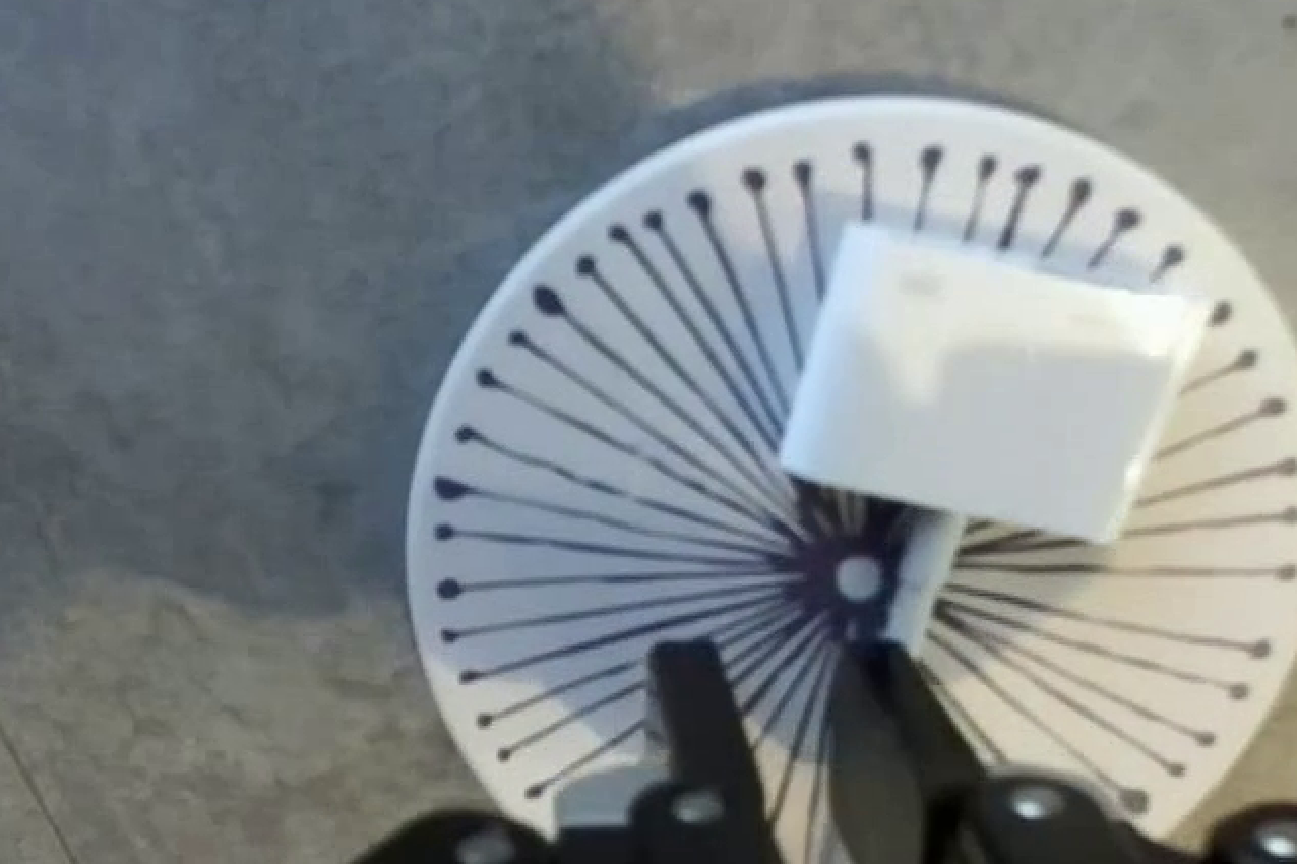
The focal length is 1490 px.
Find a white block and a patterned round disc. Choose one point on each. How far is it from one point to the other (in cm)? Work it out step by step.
White block: pixel (991, 381), depth ≈ 15.2 cm
Patterned round disc: pixel (621, 533), depth ≈ 16.8 cm
Difference across the image ≈ 3.9 cm
Depth difference = 16.8 − 15.2 = 1.6 cm
Total distance = √(difference across the image² + depth difference²) = √(3.9² + 1.6²) = 4.2 cm
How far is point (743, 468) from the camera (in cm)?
16.4
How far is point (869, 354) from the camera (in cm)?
15.2
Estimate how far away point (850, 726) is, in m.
0.168
